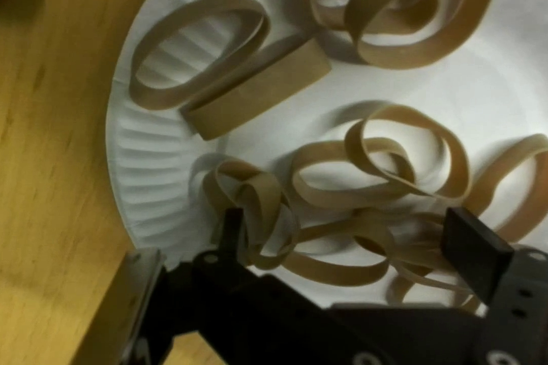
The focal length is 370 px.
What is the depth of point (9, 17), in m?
0.146
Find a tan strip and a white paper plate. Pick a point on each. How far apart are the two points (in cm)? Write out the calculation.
Tan strip: at (253, 94), depth ≈ 14.3 cm
White paper plate: at (515, 87), depth ≈ 13.9 cm
Gap in the image plane ≈ 9.8 cm
Depth gap = 14.3 − 13.9 = 0.4 cm
Straight-line distance = √(gap in the image plane² + depth gap²) = √(9.8² + 0.4²) = 9.8 cm
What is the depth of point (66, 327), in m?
0.246
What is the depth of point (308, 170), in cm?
16.7
